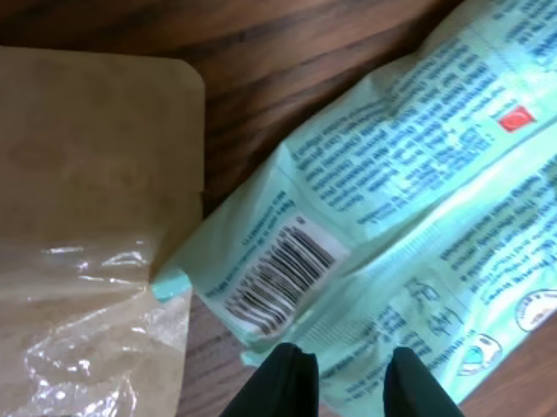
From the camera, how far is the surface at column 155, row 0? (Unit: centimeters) 9.5 cm, roughly.
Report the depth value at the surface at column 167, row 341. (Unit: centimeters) I'd estimate 12.5 cm.
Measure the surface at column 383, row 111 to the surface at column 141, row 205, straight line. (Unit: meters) About 0.053 m, straight-line.
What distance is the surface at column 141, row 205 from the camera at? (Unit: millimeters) Depth: 107 mm.
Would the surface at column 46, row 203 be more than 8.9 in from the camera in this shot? No
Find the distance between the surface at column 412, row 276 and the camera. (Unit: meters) Roughly 0.103 m from the viewpoint.
